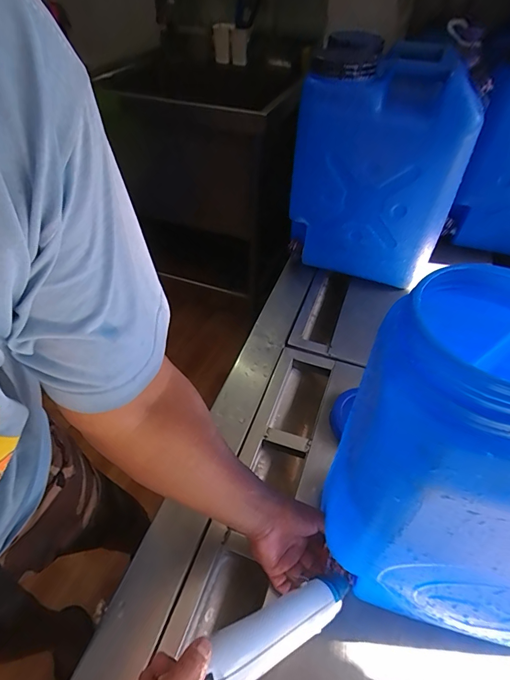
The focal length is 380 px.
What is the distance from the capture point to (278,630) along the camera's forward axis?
0.36 meters

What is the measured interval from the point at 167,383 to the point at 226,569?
35.8 centimetres

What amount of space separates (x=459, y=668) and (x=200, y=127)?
1620mm

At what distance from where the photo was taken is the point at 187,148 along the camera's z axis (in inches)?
60.03

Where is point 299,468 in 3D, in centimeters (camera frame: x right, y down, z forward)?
(8.1, 23.1, 68.9)

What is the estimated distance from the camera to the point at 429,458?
0.23 meters

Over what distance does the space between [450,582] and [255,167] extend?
1297mm

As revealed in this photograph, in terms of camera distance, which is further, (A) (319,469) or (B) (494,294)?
(A) (319,469)

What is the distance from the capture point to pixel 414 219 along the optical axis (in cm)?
79.5

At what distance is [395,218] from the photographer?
799 millimetres

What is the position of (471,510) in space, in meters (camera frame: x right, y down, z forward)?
(0.134, 0.105, 0.237)

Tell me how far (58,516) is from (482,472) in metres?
0.58

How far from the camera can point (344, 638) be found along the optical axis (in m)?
0.47

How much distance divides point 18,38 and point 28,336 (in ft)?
0.51

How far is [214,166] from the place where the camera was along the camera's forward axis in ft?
4.82

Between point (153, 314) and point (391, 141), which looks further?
point (391, 141)

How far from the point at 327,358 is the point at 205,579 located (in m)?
0.44

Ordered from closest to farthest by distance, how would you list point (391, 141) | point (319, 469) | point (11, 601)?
point (11, 601), point (319, 469), point (391, 141)

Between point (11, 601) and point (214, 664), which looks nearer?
point (214, 664)

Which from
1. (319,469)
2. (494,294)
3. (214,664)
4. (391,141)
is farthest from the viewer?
(391,141)

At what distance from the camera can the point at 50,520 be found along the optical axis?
0.55 metres

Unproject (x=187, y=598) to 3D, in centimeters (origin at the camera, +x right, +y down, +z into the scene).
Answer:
(-9.1, 34.8, 51.5)

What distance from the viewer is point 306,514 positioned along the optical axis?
47.5 cm
